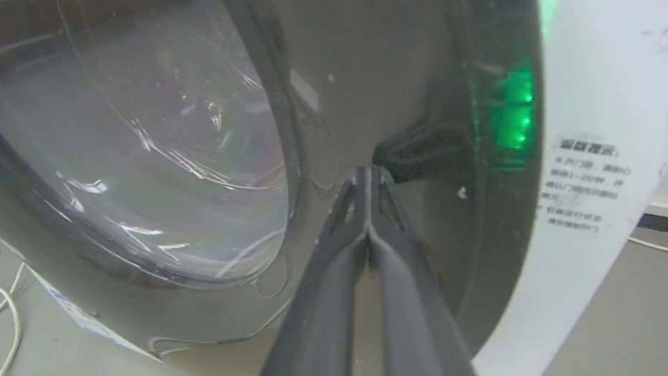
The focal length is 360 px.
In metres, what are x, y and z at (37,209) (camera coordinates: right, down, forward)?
(-0.258, 0.019, 0.318)

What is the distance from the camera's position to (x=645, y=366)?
519mm

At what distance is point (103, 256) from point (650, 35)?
38.5cm

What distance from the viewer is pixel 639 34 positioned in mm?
105

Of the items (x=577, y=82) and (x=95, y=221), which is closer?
(x=577, y=82)

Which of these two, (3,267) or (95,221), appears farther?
(3,267)

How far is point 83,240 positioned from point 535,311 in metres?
0.355

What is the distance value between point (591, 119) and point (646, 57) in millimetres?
27

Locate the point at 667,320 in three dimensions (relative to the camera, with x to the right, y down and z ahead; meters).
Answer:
(0.576, 0.232, 0.568)

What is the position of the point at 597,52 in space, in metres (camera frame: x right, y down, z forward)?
(0.093, -0.048, 0.113)

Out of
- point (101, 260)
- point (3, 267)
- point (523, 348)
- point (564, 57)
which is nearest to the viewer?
point (564, 57)

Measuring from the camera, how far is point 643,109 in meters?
0.118

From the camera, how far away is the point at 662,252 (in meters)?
0.670

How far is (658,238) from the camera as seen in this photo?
68.9cm

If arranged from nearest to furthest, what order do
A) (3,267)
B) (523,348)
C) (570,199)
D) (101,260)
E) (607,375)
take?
(570,199), (523,348), (101,260), (607,375), (3,267)

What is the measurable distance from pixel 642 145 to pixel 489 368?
19.4cm

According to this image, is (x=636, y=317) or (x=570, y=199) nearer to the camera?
(x=570, y=199)

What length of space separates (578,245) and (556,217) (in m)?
0.021

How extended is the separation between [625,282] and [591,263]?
64.4 centimetres

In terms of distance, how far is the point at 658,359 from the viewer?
1.716 ft

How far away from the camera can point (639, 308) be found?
59.0 cm

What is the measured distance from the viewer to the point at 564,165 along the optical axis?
5.61 inches

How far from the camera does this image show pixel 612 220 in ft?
0.491
